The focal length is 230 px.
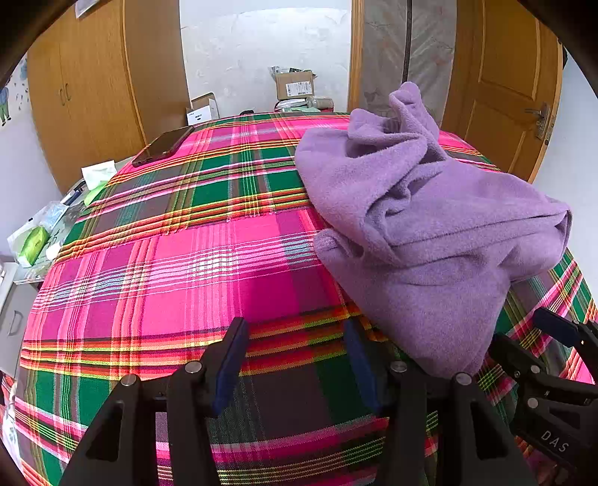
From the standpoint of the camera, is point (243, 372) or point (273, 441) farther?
point (243, 372)

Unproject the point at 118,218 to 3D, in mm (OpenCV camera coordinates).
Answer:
(-200, -50, 197)

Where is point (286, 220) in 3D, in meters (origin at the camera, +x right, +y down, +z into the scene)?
(-0.009, -0.033, 0.184)

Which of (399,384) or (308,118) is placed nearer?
(399,384)

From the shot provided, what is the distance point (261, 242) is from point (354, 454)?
151mm

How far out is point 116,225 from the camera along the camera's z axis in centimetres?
19.0

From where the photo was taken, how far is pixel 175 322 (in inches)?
4.99

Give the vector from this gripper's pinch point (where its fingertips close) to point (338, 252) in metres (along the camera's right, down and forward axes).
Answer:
(0.025, -0.040, 0.004)

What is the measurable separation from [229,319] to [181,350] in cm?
3.5

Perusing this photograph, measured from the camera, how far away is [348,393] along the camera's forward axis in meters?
0.103

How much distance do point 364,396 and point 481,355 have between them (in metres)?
0.072

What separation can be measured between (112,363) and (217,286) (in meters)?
0.095

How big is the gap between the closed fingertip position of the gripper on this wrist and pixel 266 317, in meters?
0.018

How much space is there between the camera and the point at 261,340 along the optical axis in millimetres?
122

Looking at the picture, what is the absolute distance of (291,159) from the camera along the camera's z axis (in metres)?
0.258

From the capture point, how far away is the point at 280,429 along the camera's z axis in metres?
0.091

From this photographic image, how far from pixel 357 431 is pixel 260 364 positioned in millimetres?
63

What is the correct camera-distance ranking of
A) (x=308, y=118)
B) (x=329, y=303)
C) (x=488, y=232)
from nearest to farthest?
1. (x=488, y=232)
2. (x=329, y=303)
3. (x=308, y=118)

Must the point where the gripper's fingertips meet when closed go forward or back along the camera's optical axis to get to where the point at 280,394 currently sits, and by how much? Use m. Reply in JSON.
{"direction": "back", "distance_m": 0.028}

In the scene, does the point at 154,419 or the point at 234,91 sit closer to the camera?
the point at 154,419

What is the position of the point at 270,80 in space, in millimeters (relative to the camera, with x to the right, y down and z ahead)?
(-150, -1020, 985)

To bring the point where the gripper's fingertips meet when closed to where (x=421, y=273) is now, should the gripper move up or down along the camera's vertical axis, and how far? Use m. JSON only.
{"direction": "up", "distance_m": 0.029}

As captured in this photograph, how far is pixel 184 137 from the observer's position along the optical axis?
1.125ft

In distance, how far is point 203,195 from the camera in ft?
0.695

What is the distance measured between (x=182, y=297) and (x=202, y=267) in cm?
2.7

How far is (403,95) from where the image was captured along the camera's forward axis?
0.156 metres

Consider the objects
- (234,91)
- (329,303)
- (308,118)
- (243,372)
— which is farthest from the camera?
(234,91)
